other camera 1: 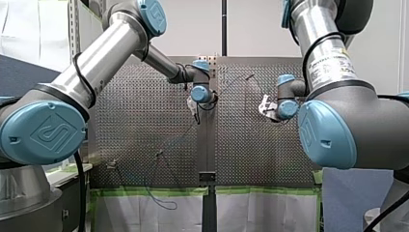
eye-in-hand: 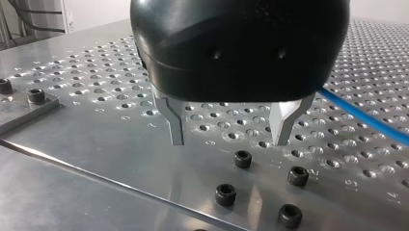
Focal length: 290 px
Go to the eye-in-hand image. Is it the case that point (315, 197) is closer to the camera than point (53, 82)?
Yes

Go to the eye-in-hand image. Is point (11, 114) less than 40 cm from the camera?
Yes

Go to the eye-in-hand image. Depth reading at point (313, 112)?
22.8 cm

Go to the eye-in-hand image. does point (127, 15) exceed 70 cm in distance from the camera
Yes

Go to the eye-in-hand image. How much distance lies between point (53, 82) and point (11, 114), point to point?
6.1 cm

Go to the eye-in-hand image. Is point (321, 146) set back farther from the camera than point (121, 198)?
Yes

